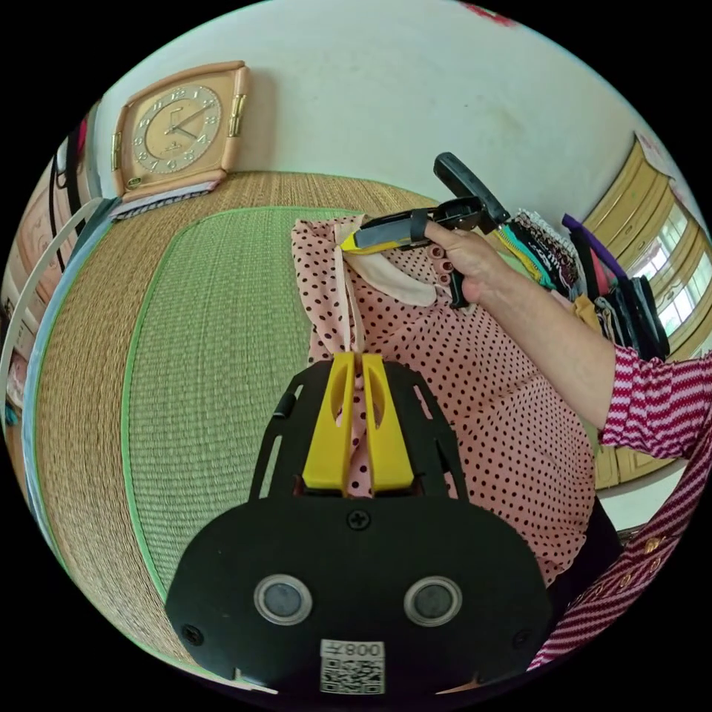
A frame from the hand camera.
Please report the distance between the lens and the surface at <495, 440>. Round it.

The camera depth at the surface at <495, 440> is 9 inches.

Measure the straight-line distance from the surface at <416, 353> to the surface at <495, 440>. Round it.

In the real scene, the surface at <416, 353> and the surface at <495, 440> are separated by 6 inches, point to point.

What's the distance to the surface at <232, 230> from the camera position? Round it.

The range from the camera to the surface at <232, 230> is 11 inches.

